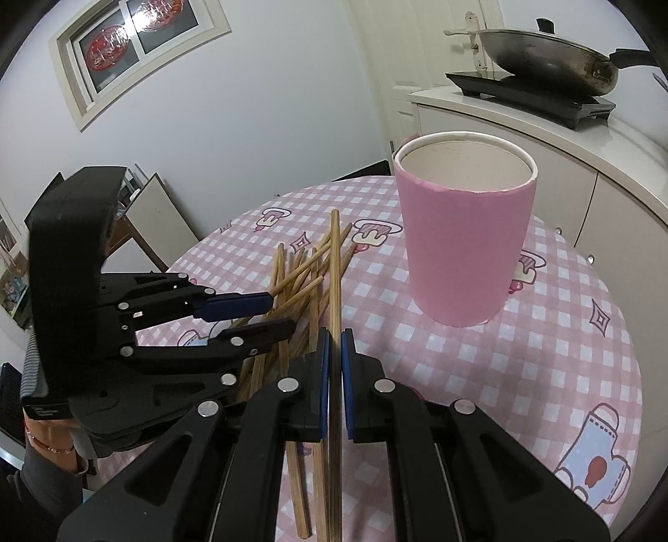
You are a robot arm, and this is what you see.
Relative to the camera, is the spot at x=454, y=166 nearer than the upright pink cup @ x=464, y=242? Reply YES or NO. NO.
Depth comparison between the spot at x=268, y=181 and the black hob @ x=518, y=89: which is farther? My answer is the spot at x=268, y=181.
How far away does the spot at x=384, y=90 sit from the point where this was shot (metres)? Close to 1.209 meters.
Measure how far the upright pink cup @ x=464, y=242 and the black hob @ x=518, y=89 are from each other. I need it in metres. Estimated: 0.362 meters.
